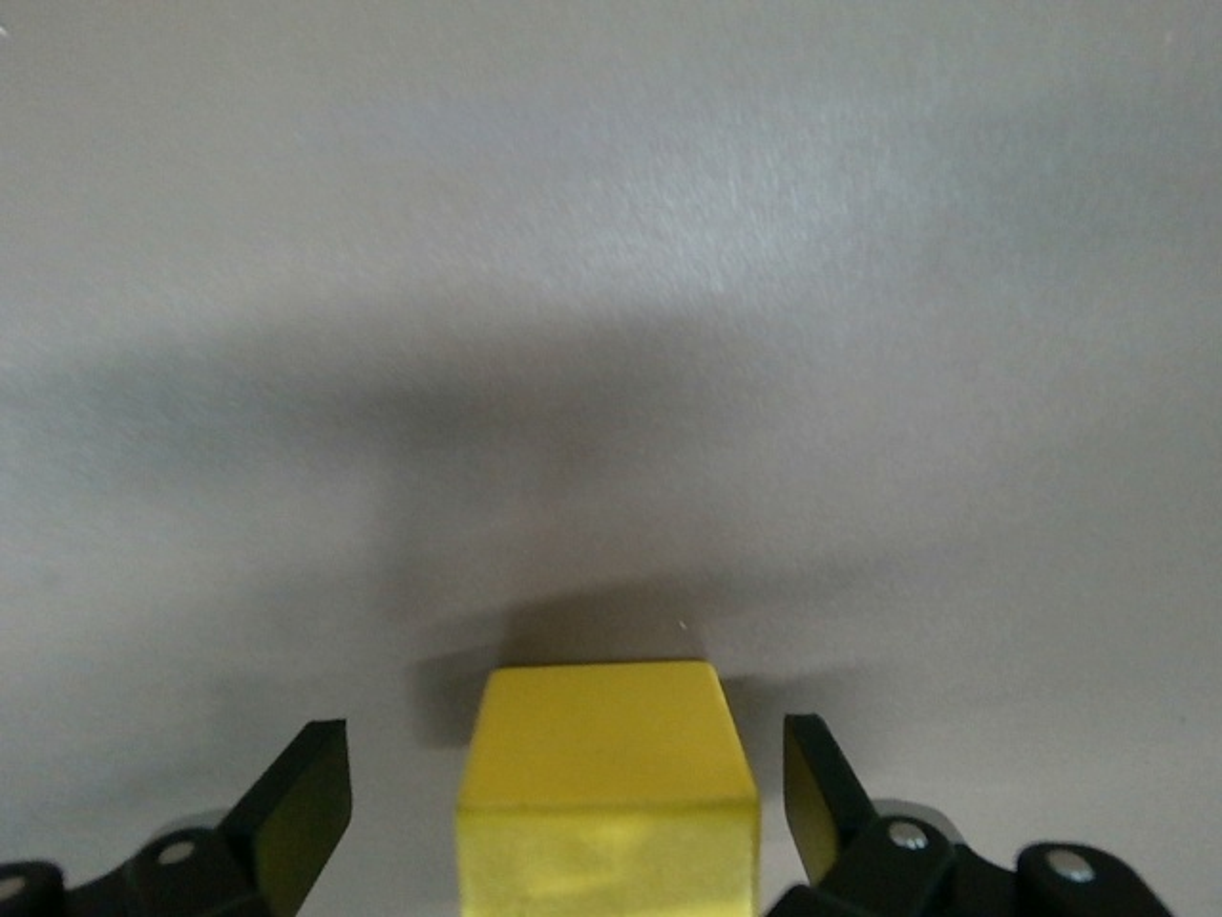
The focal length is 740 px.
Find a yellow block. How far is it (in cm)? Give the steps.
Pixel: (608, 801)
Edge pixels: (463, 789), (755, 789)
Apparent span = 755 − 463 = 292 px
Physical span ≈ 4.9 cm
Depth = focal length × physical span / apparent span = 740 × 4.9 / 292 = 12.4 cm
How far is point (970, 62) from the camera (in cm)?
13.9
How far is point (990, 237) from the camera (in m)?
0.145
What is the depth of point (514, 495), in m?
0.153
